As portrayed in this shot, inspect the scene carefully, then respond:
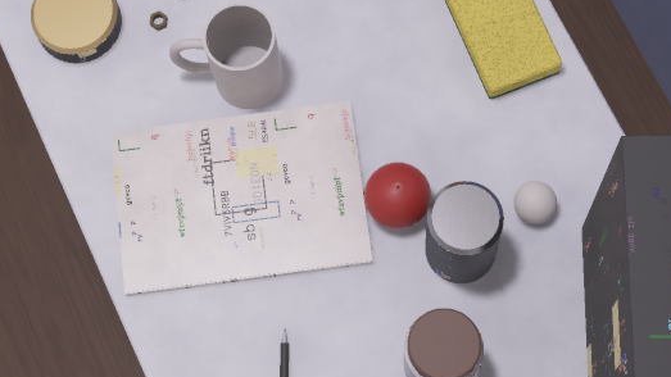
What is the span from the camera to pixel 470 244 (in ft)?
4.614

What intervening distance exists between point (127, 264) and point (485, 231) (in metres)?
0.345

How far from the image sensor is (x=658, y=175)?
1245mm

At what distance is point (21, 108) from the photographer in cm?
236.2

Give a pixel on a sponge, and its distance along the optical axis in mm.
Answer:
[503,31], 1558 mm

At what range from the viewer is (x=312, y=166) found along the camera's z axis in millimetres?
1547

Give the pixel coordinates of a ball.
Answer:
(535,201)

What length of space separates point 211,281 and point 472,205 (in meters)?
0.266

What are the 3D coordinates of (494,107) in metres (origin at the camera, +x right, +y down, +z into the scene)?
(0.152, -0.078, 1.567)

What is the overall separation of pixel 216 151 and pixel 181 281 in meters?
0.129

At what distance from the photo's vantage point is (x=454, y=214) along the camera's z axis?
4.639 feet

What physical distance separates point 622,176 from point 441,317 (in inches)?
9.17

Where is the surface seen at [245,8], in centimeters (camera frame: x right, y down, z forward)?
(-8.2, -16.5, 149.3)

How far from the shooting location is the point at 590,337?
146.8 cm

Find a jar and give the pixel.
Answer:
[443, 354]

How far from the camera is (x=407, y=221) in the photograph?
4.916ft

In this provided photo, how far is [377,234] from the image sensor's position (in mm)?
1537
